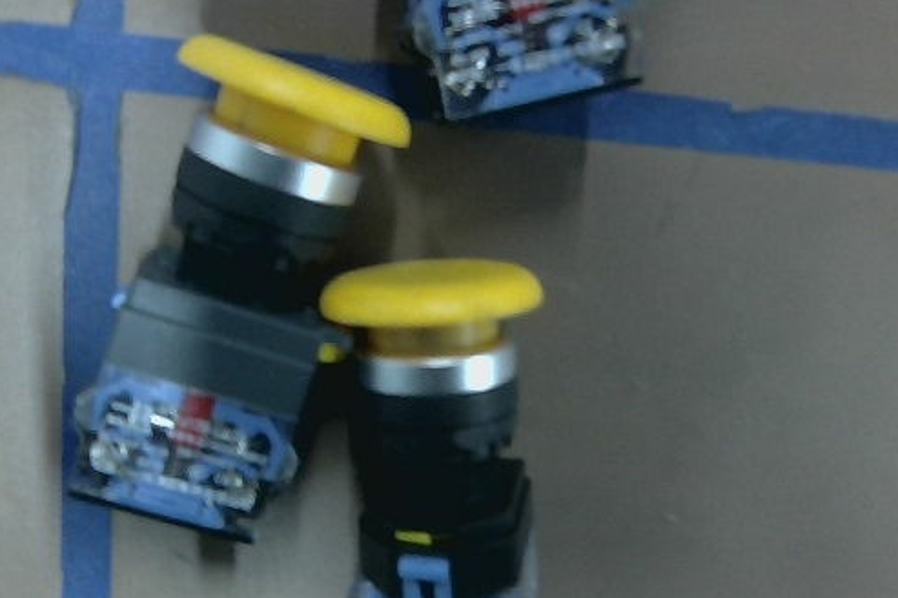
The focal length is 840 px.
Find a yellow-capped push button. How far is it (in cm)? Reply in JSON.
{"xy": [279, 103], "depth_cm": 12.9}
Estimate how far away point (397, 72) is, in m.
0.159
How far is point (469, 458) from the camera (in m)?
0.143
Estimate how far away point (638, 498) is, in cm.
18.5
